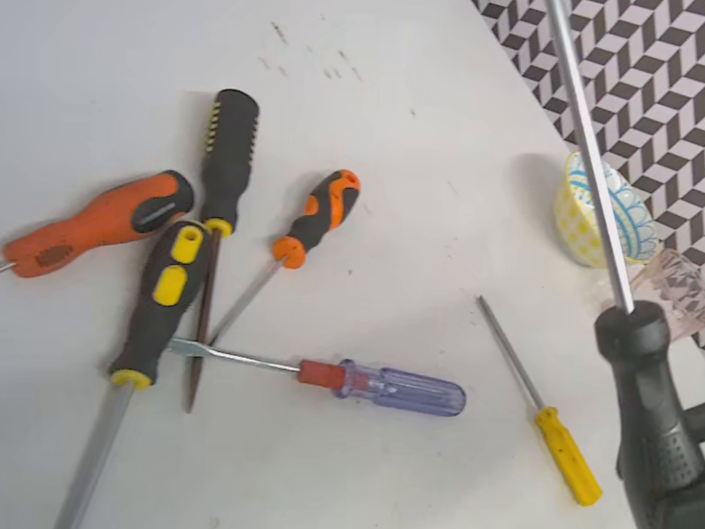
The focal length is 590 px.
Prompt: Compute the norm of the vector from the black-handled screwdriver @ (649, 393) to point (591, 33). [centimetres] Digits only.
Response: 63.0

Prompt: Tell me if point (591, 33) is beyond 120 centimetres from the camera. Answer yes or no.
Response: No.

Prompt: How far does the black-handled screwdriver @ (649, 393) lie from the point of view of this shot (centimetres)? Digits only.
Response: 15.3

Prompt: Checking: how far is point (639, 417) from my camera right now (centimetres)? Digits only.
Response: 15.5

